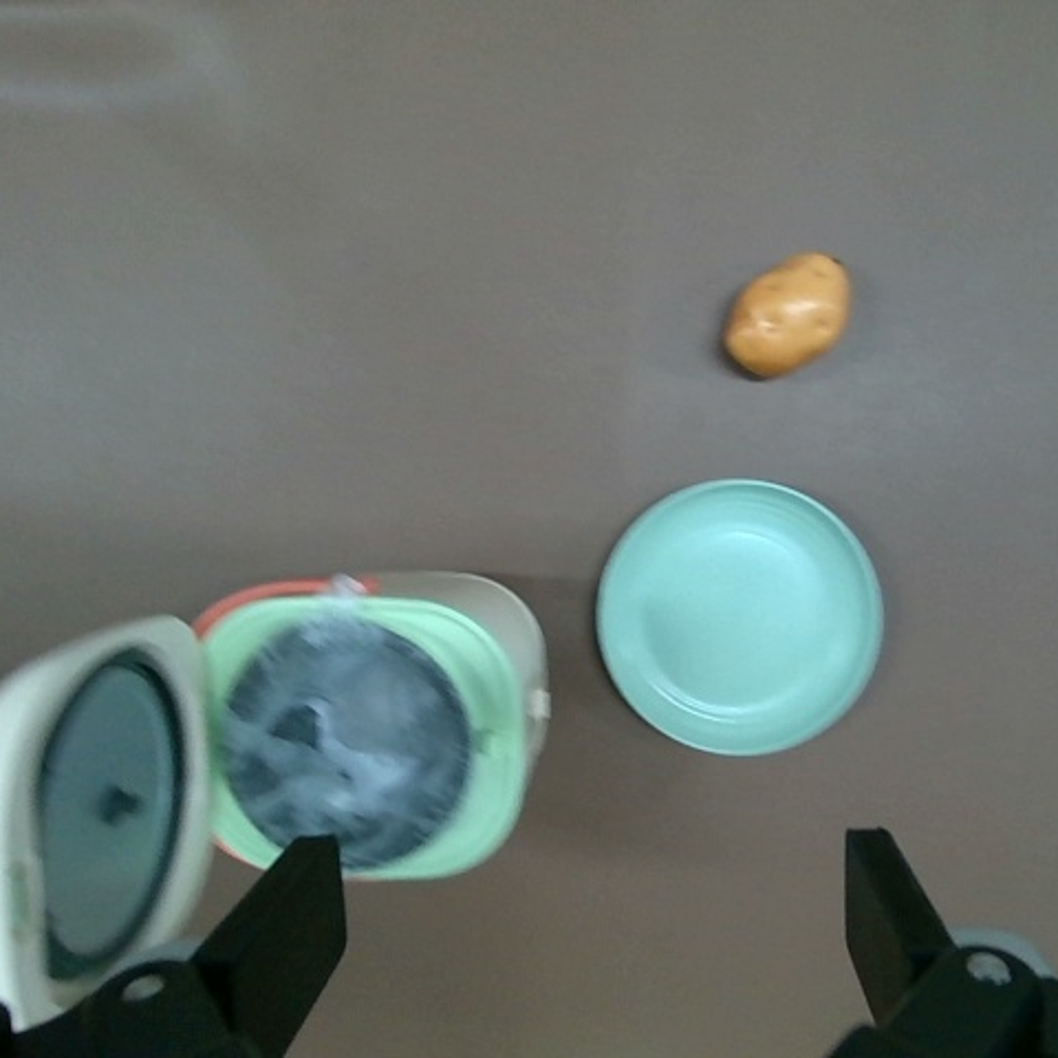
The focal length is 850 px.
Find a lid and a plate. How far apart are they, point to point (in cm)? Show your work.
Lid: pixel (76, 805), depth ≈ 37.7 cm
Plate: pixel (741, 622), depth ≈ 62.5 cm
Gap in the image plane ≈ 32.7 cm
Depth gap = 62.5 - 37.7 = 24.8 cm
Straight-line distance = √(gap in the image plane² + depth gap²) = √(32.7² + 24.8²) = 41.0 cm
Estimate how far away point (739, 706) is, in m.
0.629
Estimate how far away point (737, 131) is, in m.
0.601
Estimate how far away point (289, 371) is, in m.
0.625
